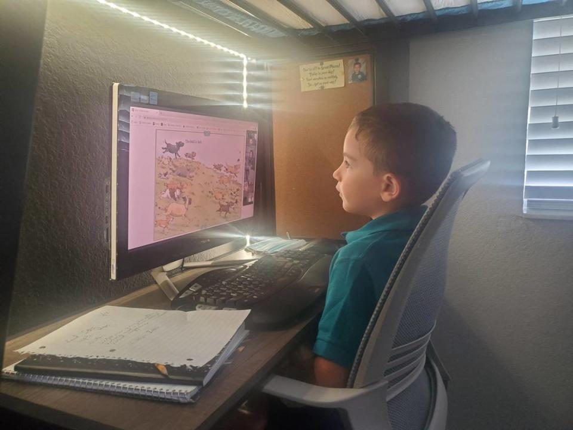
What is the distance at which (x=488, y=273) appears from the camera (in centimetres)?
130

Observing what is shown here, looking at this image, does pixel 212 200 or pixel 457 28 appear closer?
pixel 212 200

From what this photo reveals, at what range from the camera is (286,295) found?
0.79 metres

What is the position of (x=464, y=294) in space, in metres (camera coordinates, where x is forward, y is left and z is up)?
(1.33, -0.55, -0.24)

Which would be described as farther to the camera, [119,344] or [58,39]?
[58,39]

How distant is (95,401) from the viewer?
19.7 inches

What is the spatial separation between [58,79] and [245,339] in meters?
0.59

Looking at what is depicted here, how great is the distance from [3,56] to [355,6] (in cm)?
86

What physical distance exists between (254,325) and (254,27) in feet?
2.69

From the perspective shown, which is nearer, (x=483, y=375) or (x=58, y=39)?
(x=58, y=39)

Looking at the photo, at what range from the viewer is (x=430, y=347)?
36.9 inches

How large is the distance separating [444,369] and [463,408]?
57cm

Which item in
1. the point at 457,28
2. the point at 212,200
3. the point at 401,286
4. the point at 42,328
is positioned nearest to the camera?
the point at 401,286

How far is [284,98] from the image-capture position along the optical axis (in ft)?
4.42

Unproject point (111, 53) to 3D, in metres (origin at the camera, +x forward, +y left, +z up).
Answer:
(0.92, 0.37, 0.34)

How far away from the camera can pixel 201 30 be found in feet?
3.72

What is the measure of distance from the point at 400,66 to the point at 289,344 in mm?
983

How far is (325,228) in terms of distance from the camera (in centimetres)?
133

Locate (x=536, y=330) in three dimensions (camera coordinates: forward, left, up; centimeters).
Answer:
(126, -73, -34)

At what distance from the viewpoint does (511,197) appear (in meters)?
1.25

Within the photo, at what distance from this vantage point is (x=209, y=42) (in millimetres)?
1239

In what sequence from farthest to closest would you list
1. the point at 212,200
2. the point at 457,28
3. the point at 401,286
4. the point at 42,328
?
the point at 457,28 > the point at 212,200 > the point at 42,328 > the point at 401,286

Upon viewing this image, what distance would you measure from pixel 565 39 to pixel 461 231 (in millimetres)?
585
